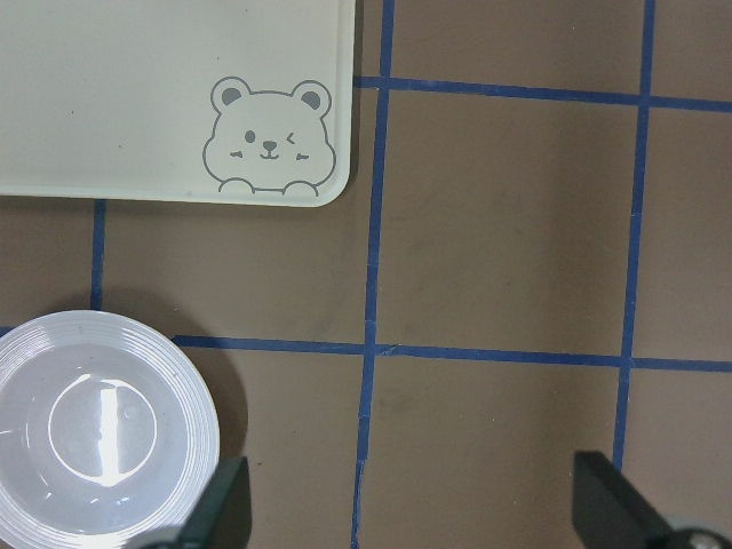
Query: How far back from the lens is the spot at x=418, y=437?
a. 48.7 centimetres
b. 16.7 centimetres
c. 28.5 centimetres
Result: a.
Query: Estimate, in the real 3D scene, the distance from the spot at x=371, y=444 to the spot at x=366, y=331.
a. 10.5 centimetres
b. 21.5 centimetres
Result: a.
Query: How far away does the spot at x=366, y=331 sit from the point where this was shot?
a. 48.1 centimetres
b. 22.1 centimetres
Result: a.
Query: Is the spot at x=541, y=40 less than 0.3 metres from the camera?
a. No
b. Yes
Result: a.
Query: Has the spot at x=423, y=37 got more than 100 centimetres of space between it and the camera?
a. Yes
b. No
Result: b.
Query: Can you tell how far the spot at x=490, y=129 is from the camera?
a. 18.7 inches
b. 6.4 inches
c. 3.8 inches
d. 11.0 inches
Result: a.
